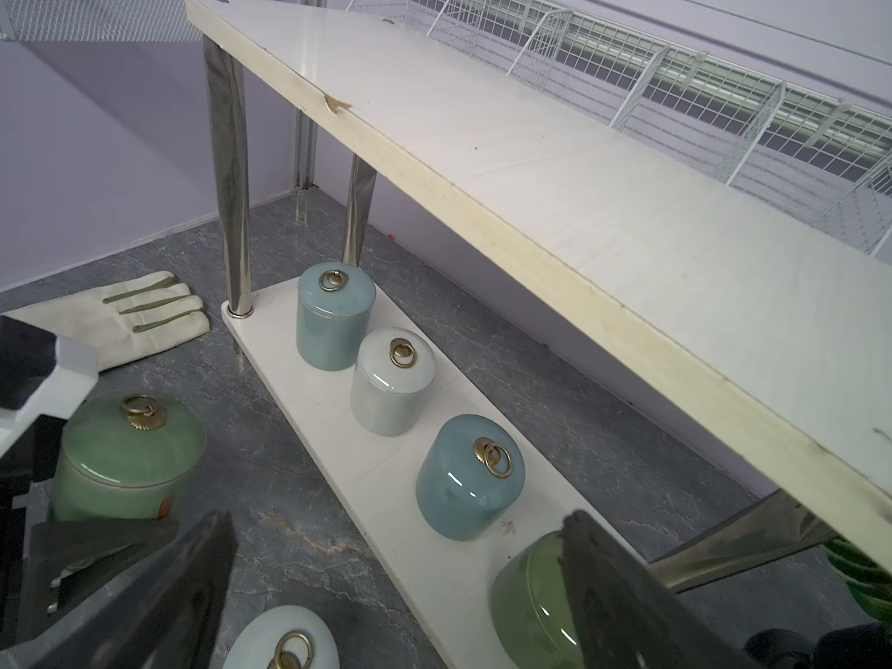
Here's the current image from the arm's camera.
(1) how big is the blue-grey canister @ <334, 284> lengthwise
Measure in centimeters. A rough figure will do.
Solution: approx. 11 cm
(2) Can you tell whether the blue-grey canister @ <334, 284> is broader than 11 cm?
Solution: nope
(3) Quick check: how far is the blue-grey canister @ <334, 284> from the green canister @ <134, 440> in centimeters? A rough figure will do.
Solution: approx. 21 cm
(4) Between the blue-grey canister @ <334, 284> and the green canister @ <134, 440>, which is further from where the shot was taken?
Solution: the blue-grey canister
